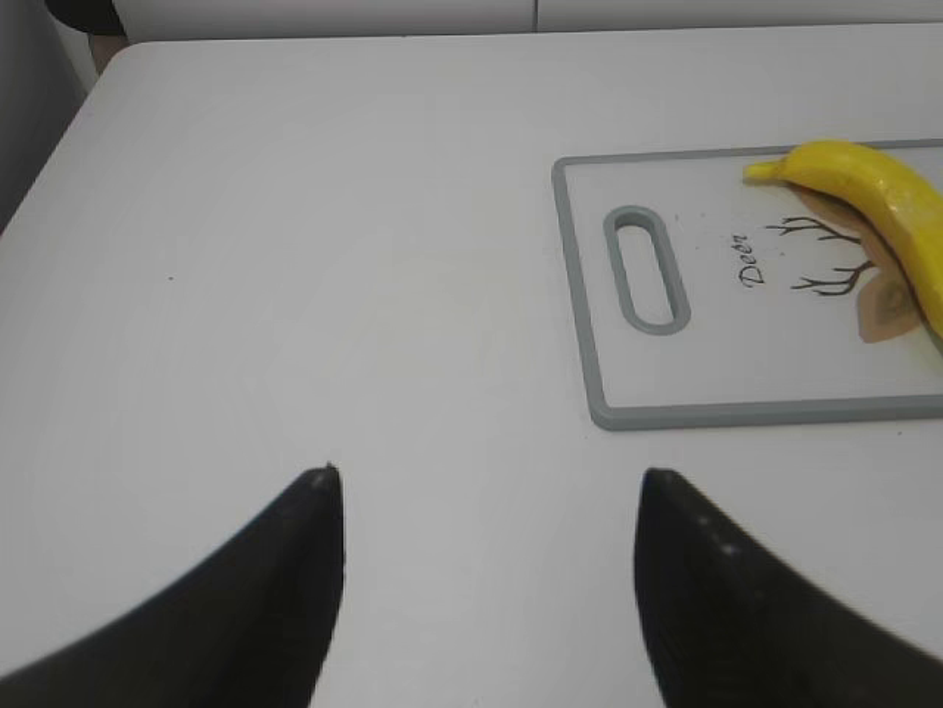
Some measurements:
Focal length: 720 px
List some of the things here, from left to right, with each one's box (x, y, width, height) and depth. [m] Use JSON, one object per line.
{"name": "white cutting board", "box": [554, 149, 389, 280], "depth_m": 0.426}
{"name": "yellow banana", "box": [744, 140, 199, 196], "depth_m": 0.441}

